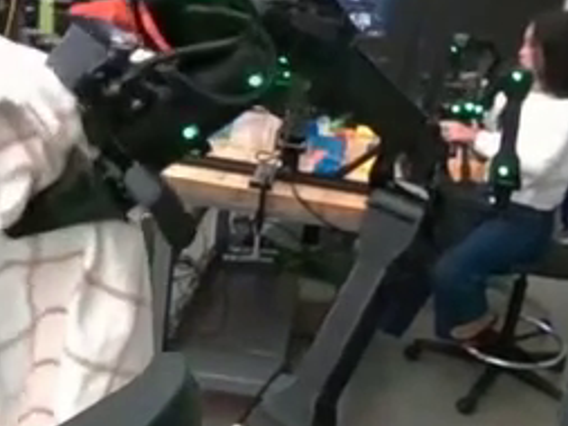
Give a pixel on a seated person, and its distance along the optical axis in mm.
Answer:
(546, 140), 2204 mm

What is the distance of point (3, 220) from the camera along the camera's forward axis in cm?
46.3

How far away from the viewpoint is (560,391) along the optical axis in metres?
2.65

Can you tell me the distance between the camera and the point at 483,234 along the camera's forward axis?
2.38 metres

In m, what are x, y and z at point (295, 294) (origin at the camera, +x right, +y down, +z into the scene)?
(0.042, 0.300, 2.627)

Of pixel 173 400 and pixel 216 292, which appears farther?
pixel 216 292

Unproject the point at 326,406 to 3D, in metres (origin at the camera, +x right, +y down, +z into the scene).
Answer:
(0.042, 0.193, 0.709)

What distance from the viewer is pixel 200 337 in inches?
89.78

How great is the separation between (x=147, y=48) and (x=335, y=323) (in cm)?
35.8

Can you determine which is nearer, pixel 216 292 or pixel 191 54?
pixel 191 54

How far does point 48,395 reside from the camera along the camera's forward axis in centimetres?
50.3

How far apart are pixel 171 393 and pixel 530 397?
282.0cm

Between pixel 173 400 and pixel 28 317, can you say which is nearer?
pixel 173 400

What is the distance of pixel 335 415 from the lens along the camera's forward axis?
28.39 inches

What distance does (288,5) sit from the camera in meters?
0.51

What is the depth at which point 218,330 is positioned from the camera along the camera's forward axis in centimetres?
232.4

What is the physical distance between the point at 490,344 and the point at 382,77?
8.035 feet

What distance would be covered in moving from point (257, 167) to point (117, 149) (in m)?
1.56
